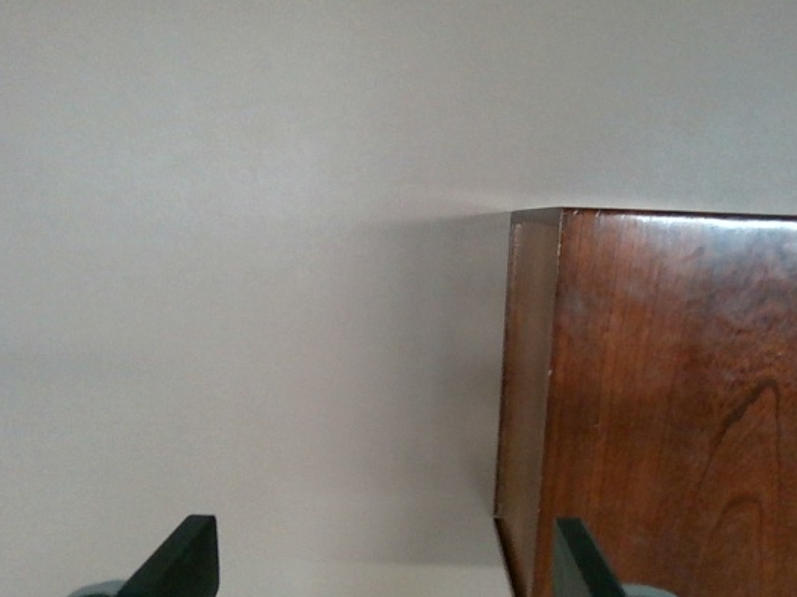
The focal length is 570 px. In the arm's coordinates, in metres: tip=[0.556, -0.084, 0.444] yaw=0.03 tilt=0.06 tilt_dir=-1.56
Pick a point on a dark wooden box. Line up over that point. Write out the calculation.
Dark wooden box: at (696, 391)
Spot straight below the gripper: (411, 326)
Error right in the image ≈ 0.207 m
Error up in the image ≈ -0.022 m
Image right, in the arm's axes = (cos(yaw), sin(yaw)) = (cos(0.03), sin(0.03)) = (1.000, 0.030)
Image up, in the arm's axes = (-sin(yaw), cos(yaw)) = (-0.030, 1.000)
Move = error right × image right + error up × image up = 0.207 × (1.000, 0.030) + (-0.022) × (-0.030, 1.000) = (0.208, -0.016) m
Target = tip + move = (0.556, -0.084) + (0.208, -0.016) = (0.764, -0.100) m
Distance to move = √(0.208² + (-0.016)²) = 0.209 m
Lined up already (within 0.02 m)? 0.209 ≥ 0.02, so no
